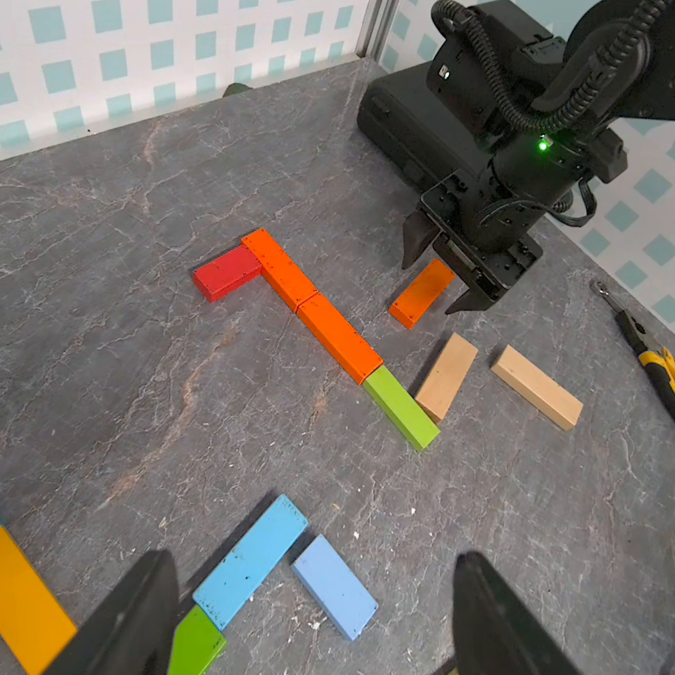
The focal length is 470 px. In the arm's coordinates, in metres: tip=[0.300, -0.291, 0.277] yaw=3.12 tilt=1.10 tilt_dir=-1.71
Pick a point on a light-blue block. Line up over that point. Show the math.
Light-blue block: pixel (238, 575)
Spot straight below the gripper: (222, 641)
Offset right in the image ≈ 0.006 m
Offset up in the image ≈ 0.035 m
Image right, in the arm's axes = (cos(yaw), sin(yaw)) = (cos(3.12), sin(3.12)) = (-1.000, 0.022)
Image up, in the arm's axes = (-sin(yaw), cos(yaw)) = (-0.022, -1.000)
Move = offset right * image right + offset up * image up = 0.006 * (-1.000, 0.022) + 0.035 * (-0.022, -1.000) = (-0.007, -0.035) m
Target = tip + move = (0.300, -0.291) + (-0.007, -0.035) = (0.293, -0.326) m
Distance to move = sqrt((-0.007)^2 + (-0.035)^2) = 0.036 m
Already lined up (within 0.02 m)? 0.036 >= 0.02, so no
